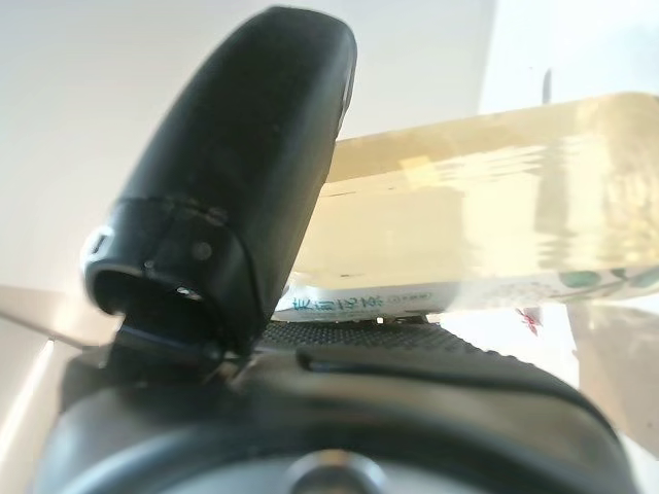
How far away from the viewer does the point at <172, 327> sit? 2.3 inches
